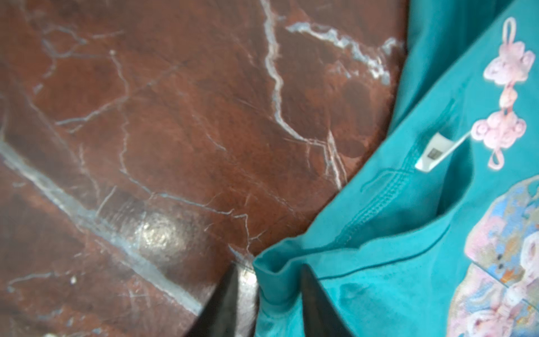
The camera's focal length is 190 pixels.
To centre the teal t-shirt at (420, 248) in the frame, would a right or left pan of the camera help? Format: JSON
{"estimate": "right"}

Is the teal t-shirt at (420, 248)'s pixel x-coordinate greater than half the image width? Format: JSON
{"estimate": "yes"}

